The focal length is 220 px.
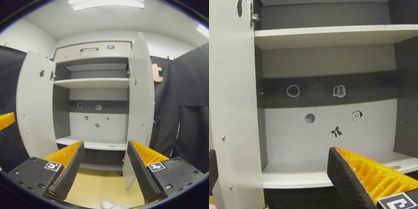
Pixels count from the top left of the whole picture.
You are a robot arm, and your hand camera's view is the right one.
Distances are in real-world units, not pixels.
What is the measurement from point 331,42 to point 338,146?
0.380m

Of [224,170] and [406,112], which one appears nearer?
[224,170]

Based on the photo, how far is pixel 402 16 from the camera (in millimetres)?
537

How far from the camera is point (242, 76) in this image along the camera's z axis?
34.6 cm

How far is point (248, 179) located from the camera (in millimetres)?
374

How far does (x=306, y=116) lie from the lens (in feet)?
2.266

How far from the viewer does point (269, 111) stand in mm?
678

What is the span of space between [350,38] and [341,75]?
18.9 cm

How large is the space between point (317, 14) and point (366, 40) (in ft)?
0.605

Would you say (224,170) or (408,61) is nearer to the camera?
(224,170)

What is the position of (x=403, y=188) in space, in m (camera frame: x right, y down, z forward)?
(0.048, 0.052, 0.102)

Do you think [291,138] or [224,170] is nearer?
[224,170]

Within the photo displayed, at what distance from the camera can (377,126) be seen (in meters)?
0.716

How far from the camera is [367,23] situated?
2.064 ft

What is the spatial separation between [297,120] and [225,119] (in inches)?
16.89

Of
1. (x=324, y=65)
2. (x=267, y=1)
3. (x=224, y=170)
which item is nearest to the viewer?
(x=224, y=170)

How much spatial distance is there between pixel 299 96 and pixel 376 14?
38.6cm

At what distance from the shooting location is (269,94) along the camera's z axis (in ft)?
2.198

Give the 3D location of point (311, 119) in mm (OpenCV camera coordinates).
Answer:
(-5, 55, 693)

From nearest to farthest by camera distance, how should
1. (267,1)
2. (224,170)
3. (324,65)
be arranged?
(224,170) → (267,1) → (324,65)

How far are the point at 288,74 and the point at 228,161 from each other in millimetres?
438

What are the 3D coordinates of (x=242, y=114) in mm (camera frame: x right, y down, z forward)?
(-114, 22, 345)

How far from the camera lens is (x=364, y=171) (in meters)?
0.126
